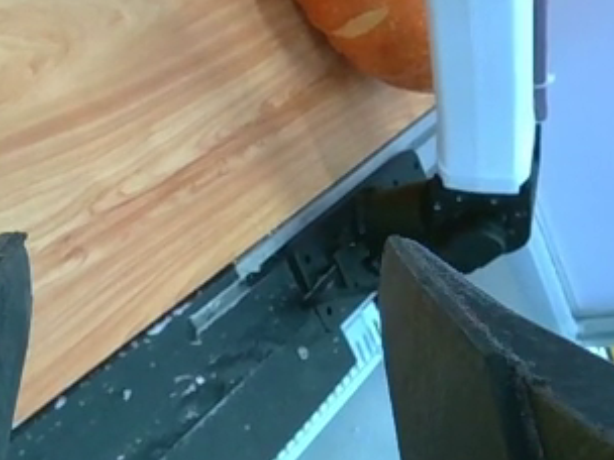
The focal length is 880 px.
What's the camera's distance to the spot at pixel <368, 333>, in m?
0.662
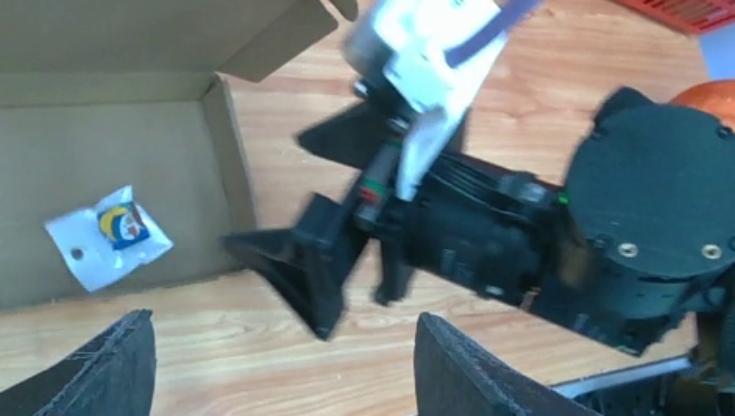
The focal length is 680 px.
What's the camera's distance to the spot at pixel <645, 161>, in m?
0.212
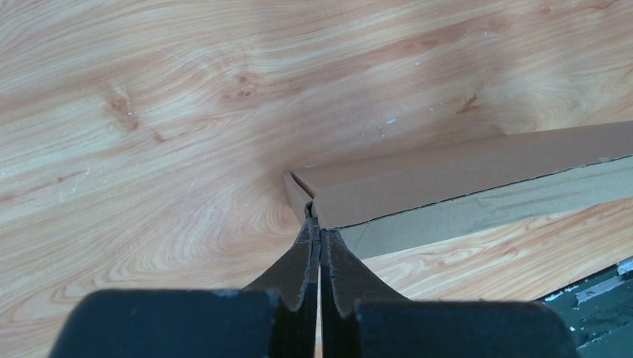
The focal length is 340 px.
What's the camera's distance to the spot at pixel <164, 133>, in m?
0.264
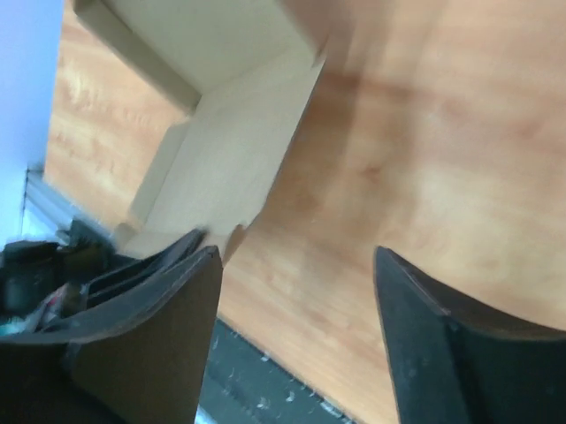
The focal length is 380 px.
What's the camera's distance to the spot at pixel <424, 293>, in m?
0.093
